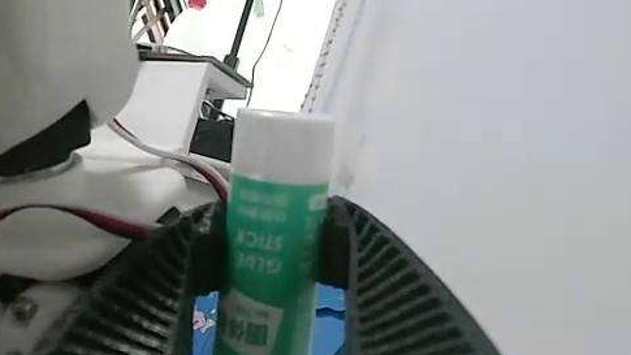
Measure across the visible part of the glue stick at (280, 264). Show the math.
True span ≈ 1.8 cm
Opposite edges: (228, 260), (316, 268)
Span in the image = √((316 − 228)² + (268 − 260)²) = 88 px
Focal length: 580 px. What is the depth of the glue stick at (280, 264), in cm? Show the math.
Depth = focal length × true span / span in the image = 580 × 1.8 / 88 = 11.9 cm
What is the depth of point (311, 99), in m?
0.691
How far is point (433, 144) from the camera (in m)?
0.566
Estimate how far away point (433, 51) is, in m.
0.611
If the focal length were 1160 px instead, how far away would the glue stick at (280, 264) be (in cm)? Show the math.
Depth = focal length × true span / span in the image = 1160 × 1.8 / 88 = 23.7 cm
